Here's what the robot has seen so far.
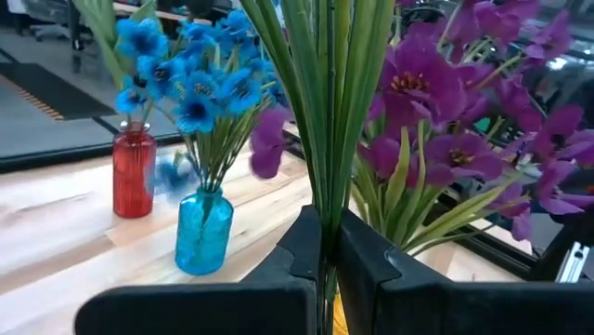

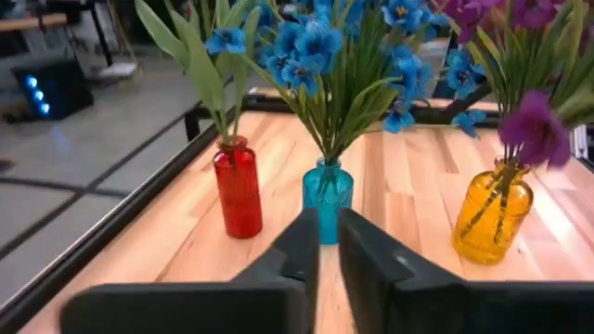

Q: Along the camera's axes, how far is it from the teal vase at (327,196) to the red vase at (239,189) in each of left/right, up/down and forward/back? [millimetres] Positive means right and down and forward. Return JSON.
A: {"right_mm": -107, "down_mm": -7, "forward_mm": 7}
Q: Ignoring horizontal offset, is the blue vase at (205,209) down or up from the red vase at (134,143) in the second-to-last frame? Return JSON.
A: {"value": "down"}
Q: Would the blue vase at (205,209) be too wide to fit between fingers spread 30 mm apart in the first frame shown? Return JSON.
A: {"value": true}
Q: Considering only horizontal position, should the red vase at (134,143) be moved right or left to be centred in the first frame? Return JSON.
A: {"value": "right"}
